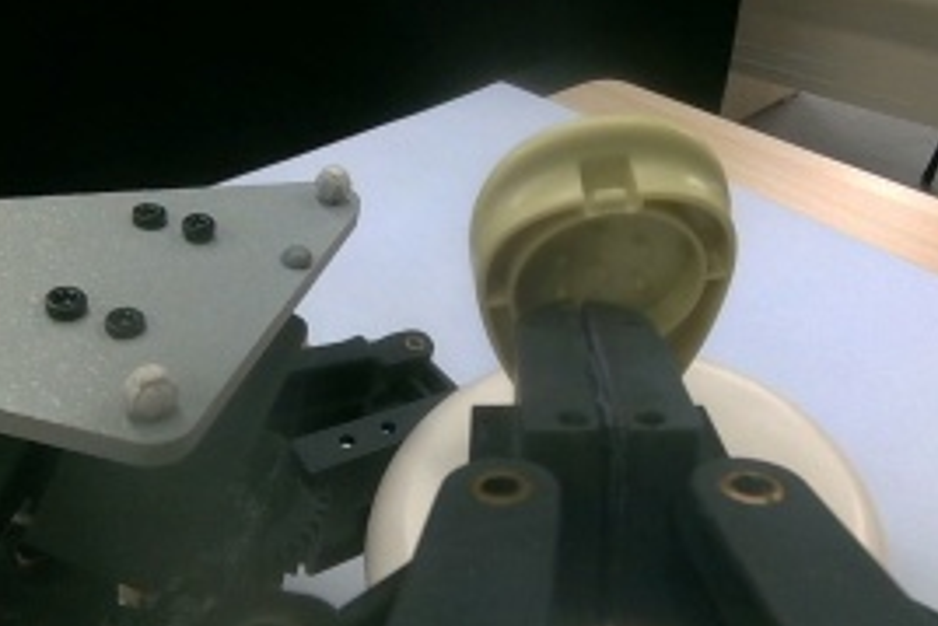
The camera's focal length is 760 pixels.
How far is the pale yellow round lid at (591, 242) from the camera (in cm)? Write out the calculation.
Real size ≈ 3.5 cm
Opposite edges: (470, 248), (732, 237)
Apparent size = √((732 - 470)² + (248 - 237)²) = 262 px
Distance from the camera = focal length · real size / apparent size = 760 · 3.5 / 262 = 10.2 cm
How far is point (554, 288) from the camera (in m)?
0.11
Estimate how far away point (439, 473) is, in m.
0.12
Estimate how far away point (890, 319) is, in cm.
31.5
